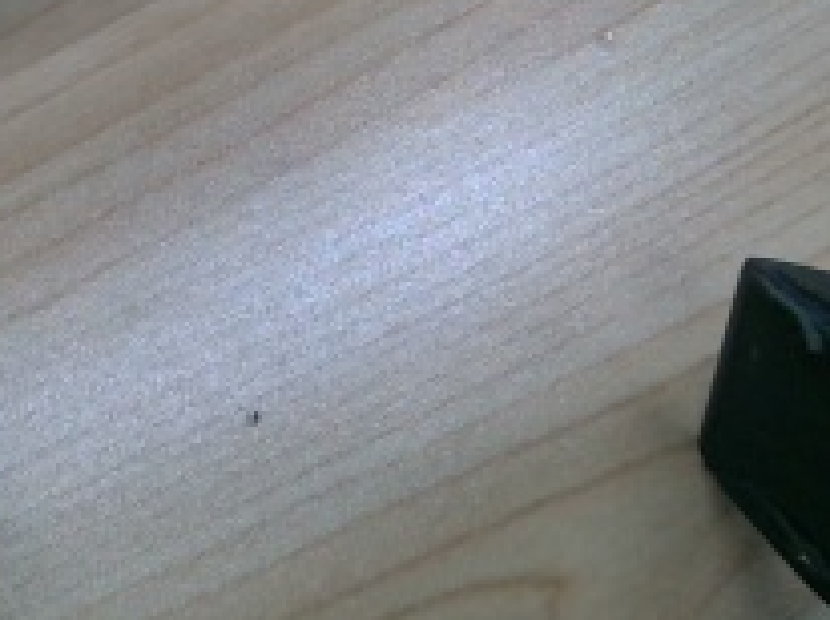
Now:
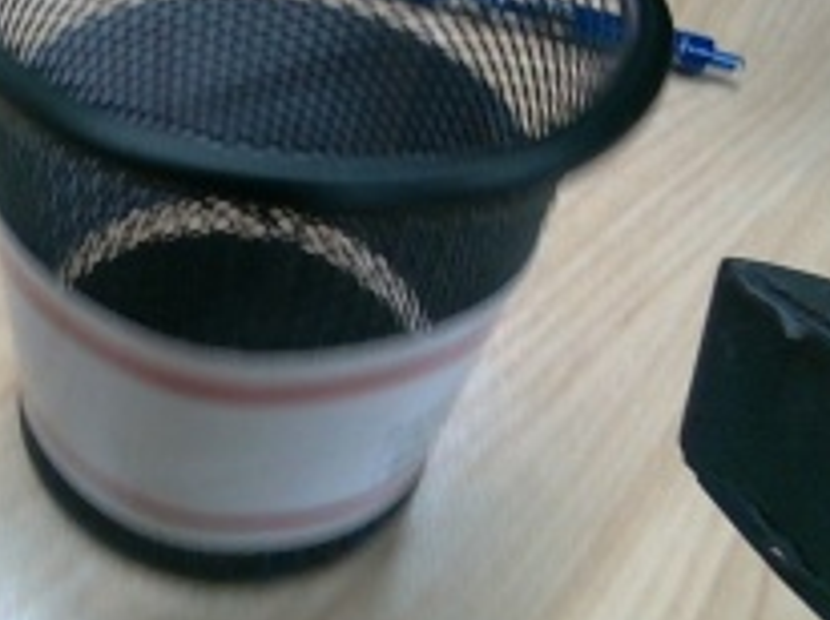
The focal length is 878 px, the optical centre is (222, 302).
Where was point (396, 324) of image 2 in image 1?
out of view
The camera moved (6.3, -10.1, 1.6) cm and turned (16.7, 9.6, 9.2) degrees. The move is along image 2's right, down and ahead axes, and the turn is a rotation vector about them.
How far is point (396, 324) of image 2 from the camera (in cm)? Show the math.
Same point in image 1: out of view, so can't triangulate
Estimated depth: about 10.8 cm
